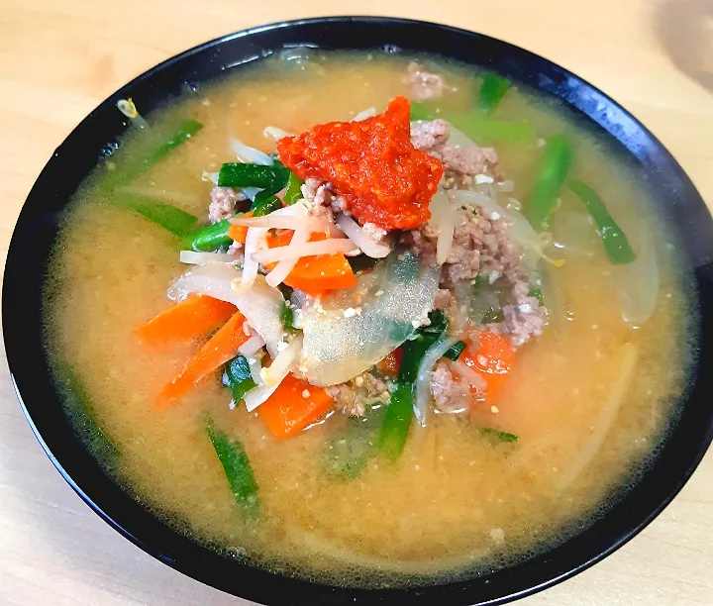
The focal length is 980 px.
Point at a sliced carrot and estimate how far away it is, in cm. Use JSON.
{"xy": [186, 320], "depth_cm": 27.3}
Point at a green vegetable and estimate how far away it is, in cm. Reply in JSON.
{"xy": [406, 387], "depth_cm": 27.1}
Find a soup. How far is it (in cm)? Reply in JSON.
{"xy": [367, 317], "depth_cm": 26.6}
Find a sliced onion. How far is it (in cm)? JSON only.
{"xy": [371, 322], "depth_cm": 26.6}
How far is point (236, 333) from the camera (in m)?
0.267
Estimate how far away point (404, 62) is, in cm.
34.5
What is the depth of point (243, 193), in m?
0.297
